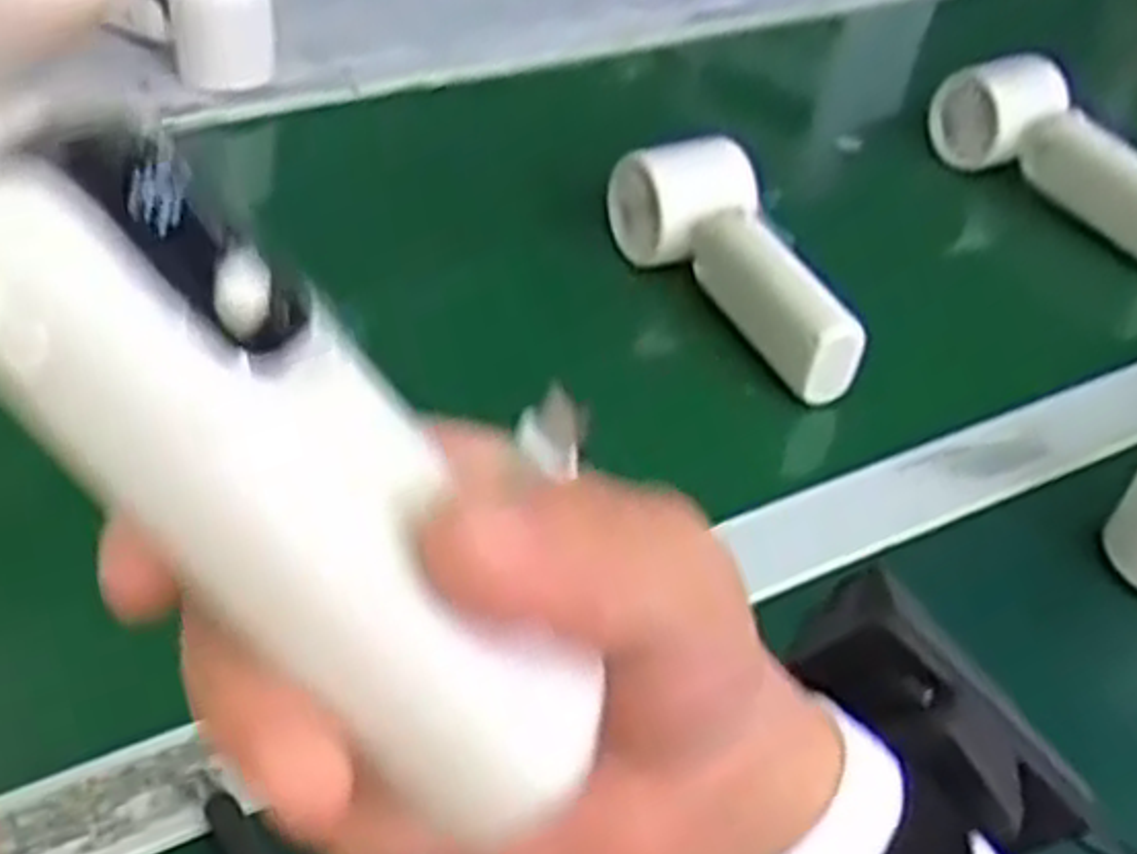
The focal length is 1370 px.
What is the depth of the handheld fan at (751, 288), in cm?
64.7
